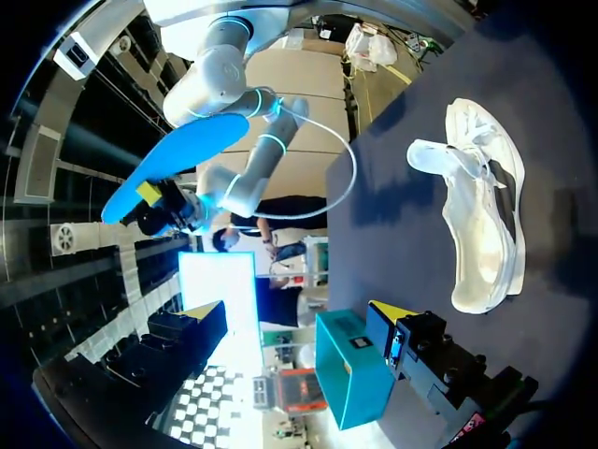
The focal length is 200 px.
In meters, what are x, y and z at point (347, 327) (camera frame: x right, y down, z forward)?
(0.161, 0.320, 0.571)

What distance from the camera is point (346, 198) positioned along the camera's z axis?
773 mm

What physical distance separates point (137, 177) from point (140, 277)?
5.520 metres

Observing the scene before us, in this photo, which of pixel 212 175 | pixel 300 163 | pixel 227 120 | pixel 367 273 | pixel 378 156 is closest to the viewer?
pixel 227 120

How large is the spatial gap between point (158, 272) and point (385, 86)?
21.665 ft

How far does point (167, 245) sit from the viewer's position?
17.287 ft

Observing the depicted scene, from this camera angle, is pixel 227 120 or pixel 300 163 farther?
pixel 300 163

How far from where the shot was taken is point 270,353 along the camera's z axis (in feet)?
14.537

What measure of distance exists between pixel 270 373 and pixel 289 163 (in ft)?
10.405

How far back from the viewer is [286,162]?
2116 mm

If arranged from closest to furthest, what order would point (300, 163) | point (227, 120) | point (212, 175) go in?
point (227, 120)
point (212, 175)
point (300, 163)

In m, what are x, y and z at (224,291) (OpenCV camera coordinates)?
(-0.574, 0.492, 1.435)

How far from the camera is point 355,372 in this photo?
351 mm

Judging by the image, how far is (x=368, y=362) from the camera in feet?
1.214

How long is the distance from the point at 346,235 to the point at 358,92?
2151 mm

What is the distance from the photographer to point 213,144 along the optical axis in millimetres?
226

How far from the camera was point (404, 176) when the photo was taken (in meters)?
0.403

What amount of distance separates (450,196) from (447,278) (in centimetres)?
19.3

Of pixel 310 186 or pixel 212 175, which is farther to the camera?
pixel 310 186

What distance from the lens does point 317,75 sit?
203.4 centimetres

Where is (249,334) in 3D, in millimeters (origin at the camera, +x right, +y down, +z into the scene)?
(-394, 857, 1415)

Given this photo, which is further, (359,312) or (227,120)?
(359,312)

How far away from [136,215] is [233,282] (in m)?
1.271
